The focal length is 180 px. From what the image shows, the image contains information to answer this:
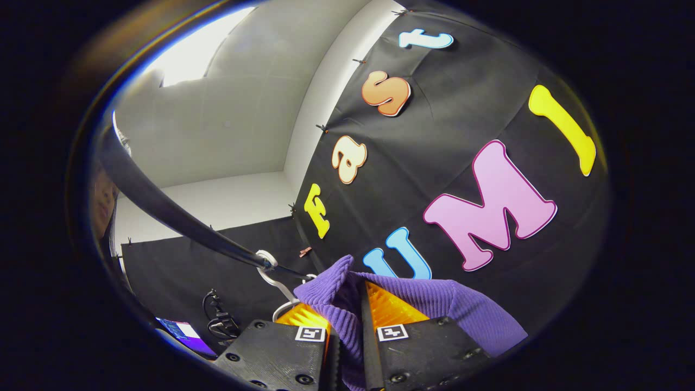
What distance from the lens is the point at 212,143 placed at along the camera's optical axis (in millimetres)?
1626

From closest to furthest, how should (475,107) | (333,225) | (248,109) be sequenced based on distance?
(475,107) < (333,225) < (248,109)

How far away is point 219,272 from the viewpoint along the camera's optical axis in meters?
0.916

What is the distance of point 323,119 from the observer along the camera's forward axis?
4.938ft

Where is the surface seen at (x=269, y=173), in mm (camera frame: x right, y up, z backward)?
(-1289, 480, -2589)

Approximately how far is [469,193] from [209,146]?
258.4 cm

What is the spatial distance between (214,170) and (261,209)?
3.540ft

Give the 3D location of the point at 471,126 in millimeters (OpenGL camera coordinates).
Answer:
(338, 227, -350)

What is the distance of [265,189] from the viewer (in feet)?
7.674

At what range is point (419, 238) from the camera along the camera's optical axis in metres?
0.524

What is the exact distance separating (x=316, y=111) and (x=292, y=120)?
0.668 meters

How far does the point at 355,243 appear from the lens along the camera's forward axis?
31.34 inches

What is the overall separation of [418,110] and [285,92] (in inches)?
75.16

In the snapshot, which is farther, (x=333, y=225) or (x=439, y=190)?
(x=333, y=225)

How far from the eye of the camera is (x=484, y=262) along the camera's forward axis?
0.348 m

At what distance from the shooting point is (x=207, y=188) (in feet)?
6.654

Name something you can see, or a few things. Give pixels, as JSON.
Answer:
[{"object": "rail", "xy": [163, 209]}, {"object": "purple garment", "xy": [434, 301]}, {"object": "lit screen", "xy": [182, 330]}]

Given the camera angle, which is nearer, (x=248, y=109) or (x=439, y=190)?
(x=439, y=190)
